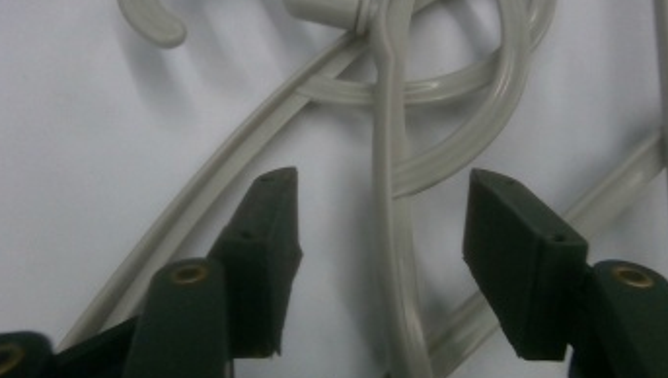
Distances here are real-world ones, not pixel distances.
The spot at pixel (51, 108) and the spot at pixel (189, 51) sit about 50mm from each other.
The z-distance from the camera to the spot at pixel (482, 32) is 162mm.
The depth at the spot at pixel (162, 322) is 57mm.
